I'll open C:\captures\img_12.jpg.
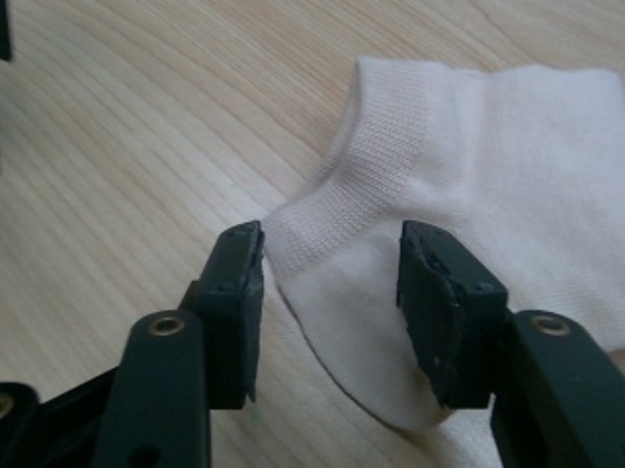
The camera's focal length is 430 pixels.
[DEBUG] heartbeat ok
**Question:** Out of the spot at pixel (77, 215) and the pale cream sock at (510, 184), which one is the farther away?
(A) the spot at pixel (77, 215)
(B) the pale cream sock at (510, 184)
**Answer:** (A) the spot at pixel (77, 215)

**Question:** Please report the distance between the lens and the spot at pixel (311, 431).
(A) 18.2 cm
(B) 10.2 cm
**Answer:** (B) 10.2 cm

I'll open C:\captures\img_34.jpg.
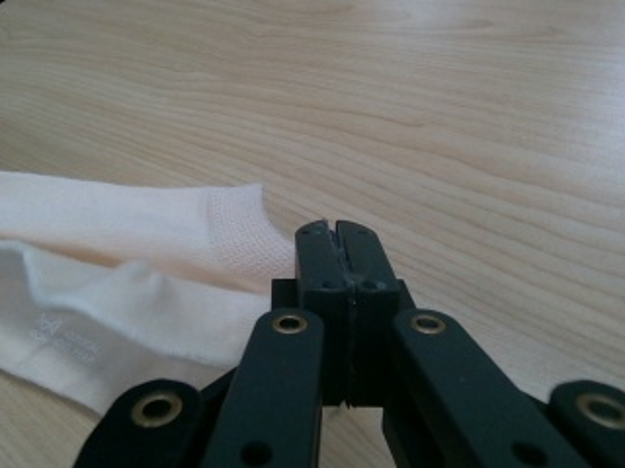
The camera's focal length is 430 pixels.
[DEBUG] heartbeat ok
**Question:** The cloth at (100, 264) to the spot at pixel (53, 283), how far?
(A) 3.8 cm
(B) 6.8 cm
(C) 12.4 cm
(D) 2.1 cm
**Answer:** (D) 2.1 cm

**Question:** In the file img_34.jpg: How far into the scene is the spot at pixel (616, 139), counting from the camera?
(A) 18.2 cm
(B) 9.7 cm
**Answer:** (A) 18.2 cm

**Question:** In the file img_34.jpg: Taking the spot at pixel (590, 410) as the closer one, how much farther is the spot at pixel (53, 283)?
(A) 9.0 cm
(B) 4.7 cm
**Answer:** (A) 9.0 cm

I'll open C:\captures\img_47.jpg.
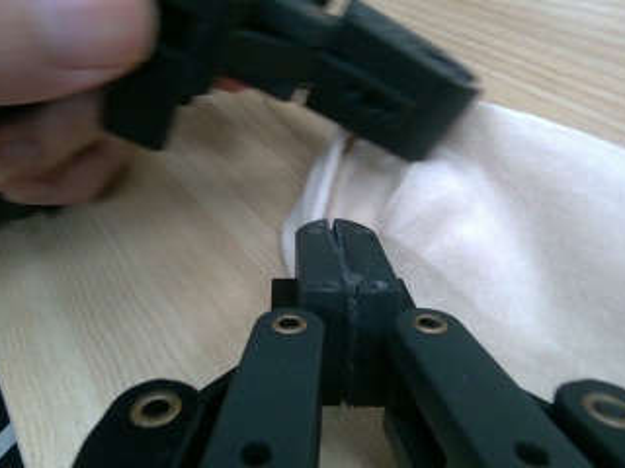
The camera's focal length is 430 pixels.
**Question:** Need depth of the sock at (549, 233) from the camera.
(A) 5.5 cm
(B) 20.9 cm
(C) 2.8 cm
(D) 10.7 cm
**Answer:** (D) 10.7 cm

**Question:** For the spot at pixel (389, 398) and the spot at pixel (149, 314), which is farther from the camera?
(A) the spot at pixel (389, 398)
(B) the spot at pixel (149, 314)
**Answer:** (B) the spot at pixel (149, 314)

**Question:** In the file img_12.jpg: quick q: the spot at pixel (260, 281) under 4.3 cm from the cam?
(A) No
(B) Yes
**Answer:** (A) No

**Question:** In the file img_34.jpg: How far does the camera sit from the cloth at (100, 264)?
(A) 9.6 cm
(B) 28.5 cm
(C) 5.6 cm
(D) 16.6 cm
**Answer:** (D) 16.6 cm

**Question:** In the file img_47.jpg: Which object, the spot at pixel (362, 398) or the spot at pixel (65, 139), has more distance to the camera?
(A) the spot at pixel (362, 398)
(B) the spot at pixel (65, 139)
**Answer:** (B) the spot at pixel (65, 139)

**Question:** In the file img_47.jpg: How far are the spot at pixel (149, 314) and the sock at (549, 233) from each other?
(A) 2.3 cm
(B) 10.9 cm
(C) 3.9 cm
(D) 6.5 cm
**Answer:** (B) 10.9 cm

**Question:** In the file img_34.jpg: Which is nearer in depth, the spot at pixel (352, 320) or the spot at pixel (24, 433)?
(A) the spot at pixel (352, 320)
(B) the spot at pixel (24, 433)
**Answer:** (A) the spot at pixel (352, 320)

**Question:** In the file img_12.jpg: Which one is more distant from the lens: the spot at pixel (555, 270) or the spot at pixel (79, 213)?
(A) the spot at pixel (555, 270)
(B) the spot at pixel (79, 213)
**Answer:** (B) the spot at pixel (79, 213)

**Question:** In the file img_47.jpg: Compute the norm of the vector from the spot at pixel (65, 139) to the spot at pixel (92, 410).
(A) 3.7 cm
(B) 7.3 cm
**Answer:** (B) 7.3 cm

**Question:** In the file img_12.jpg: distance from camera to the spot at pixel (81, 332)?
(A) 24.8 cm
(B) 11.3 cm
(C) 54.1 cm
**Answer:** (B) 11.3 cm

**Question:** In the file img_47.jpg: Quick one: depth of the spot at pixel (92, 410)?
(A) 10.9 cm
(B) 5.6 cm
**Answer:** (A) 10.9 cm

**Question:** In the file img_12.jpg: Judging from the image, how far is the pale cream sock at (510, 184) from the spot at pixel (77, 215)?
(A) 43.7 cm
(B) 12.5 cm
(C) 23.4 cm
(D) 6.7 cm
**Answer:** (B) 12.5 cm

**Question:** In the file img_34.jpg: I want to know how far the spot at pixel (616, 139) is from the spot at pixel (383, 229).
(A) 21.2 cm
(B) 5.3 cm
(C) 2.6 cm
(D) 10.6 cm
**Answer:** (D) 10.6 cm

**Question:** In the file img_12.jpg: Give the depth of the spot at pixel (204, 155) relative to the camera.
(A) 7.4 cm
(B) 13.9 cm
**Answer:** (B) 13.9 cm

